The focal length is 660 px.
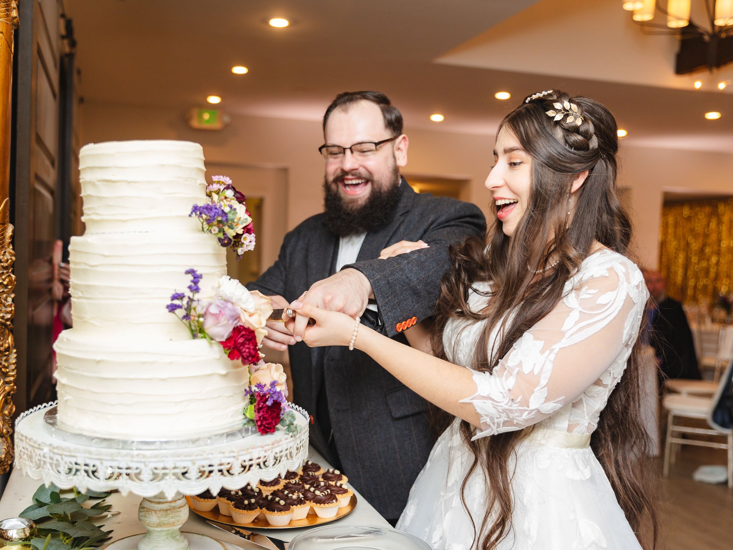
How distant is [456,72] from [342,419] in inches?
188

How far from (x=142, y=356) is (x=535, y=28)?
18.9ft

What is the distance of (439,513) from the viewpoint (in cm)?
176

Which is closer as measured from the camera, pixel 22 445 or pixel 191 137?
pixel 22 445

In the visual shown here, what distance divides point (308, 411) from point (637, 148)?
8755 mm

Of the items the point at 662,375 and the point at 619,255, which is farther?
the point at 662,375

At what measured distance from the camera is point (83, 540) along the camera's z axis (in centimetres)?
137

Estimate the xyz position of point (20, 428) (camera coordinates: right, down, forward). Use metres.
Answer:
(-0.62, 0.28, 1.19)

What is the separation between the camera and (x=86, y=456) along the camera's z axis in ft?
3.57

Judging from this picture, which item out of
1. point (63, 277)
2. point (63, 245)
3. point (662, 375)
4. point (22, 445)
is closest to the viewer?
point (22, 445)

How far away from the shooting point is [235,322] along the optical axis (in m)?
1.17

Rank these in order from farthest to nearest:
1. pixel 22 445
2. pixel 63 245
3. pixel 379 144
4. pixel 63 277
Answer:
pixel 63 245, pixel 63 277, pixel 379 144, pixel 22 445

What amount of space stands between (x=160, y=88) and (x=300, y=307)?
631 cm

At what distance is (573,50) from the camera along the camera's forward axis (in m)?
6.18

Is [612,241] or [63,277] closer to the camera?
[612,241]

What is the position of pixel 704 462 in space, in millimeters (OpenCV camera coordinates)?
(2981, 1653, 5820)

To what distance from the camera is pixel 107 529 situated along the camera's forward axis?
1.48 m

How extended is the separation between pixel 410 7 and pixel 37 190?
315 cm

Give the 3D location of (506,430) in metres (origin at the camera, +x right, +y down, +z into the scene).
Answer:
(0.32, 0.35, 1.49)

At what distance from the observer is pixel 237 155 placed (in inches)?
330

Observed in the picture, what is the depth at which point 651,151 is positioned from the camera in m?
9.77

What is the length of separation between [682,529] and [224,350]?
407cm

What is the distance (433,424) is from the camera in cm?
210
